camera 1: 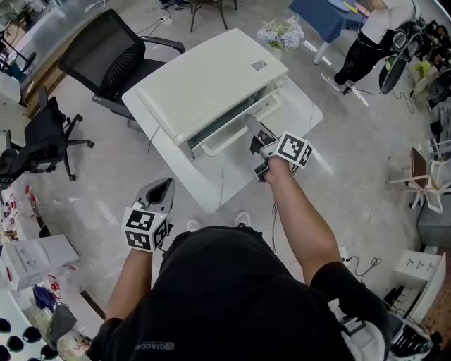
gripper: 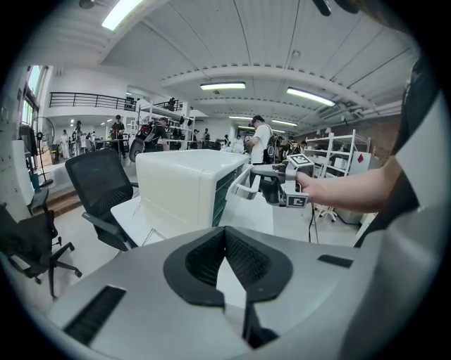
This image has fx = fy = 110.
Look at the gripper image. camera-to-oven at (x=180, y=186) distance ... 0.2m
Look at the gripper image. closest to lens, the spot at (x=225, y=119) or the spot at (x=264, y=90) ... the spot at (x=264, y=90)
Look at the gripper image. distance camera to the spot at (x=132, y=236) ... 0.3m
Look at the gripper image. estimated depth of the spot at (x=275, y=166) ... 0.3m
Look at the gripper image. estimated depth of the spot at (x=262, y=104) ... 3.4m
